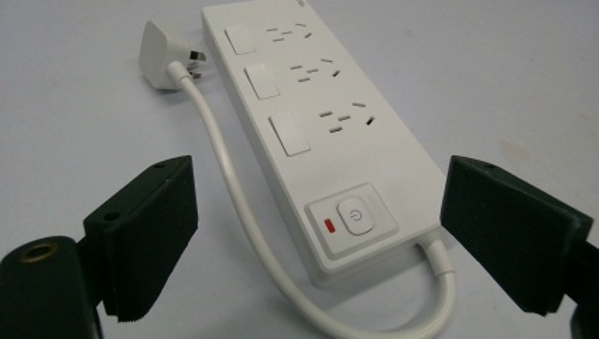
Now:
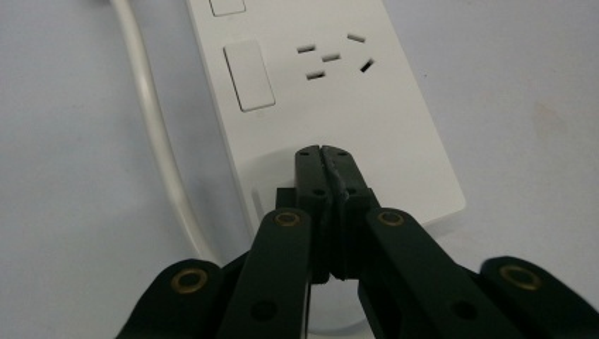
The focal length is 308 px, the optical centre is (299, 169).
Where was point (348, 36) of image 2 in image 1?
[352, 104]
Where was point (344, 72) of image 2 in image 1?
[355, 126]
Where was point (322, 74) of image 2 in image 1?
[340, 128]
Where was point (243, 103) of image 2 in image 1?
[288, 151]
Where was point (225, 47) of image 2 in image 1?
[270, 116]
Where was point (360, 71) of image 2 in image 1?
[366, 125]
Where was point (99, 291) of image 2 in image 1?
[178, 316]
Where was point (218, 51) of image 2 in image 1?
[265, 120]
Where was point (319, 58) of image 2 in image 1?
[336, 119]
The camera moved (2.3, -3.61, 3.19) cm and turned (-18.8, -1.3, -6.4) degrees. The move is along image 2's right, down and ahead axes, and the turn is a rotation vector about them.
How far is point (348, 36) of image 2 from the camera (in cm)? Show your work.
In image 1: (352, 104)
Lens distortion: small
Corrected for the turn = (352, 104) rotated by (18.8, 1.3, 6.4) degrees = (381, -6)
Disparity in y = -6 - 36 = -42 px
Pixels from centre = -6 - 169 = -175 px
Depth = (focal length × move down - pixels from centre × move ahead) / disparity = (308 × (-3.61) - (-175) × 3.19) / (-42) = (-1111.88 - (-558.25)) / (-42) = -553.63 / (-42) = 13.2 cm
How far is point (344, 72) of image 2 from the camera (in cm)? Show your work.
In image 1: (355, 126)
Lens distortion: small
Corrected for the turn = (355, 126) rotated by (18.8, 1.3, 6.4) degrees = (380, 22)
Disparity in y = 22 - 72 = -50 px
Pixels from centre = 22 - 169 = -147 px
Depth = (focal length × move down - pixels from centre × move ahead) / disparity = (308 × (-3.61) - (-147) × 3.19) / (-50) = (-1111.88 - (-468.93)) / (-50) = -642.95 / (-50) = 12.9 cm
